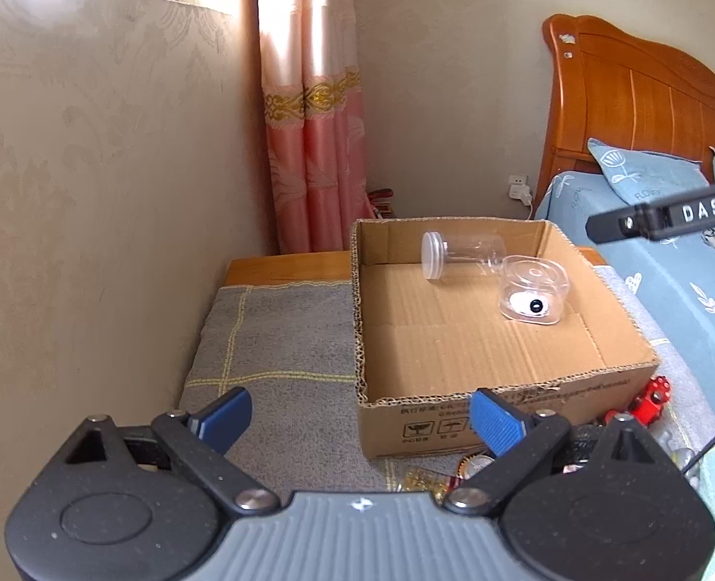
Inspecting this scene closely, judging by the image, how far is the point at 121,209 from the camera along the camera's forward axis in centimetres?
23.5

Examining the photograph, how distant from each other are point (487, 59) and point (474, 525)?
142.6 centimetres

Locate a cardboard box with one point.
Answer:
[464, 417]

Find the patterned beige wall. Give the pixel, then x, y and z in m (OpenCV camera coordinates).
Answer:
(97,172), at (-0.183, -0.085, 0.199)

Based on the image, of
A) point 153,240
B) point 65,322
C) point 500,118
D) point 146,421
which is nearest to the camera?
point 65,322

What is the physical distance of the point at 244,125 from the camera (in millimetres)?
558

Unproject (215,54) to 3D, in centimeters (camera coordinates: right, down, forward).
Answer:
(-19.7, -32.9, 39.9)

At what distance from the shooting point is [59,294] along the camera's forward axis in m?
0.16

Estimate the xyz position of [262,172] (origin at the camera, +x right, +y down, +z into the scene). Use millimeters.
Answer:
(-189, -236, 682)

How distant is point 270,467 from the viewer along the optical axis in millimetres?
253

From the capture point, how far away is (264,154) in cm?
69.9

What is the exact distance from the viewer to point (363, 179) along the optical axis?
41.38 inches

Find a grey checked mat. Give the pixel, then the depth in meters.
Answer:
(267, 350), 0.348 meters

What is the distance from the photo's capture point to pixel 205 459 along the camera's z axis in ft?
0.23

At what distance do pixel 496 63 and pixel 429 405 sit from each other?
1339 mm

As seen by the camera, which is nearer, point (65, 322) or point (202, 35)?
point (65, 322)

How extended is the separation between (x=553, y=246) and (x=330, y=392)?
0.32 metres

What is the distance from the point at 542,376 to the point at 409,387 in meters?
0.12

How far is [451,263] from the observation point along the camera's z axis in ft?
1.45

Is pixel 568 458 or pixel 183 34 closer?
pixel 568 458
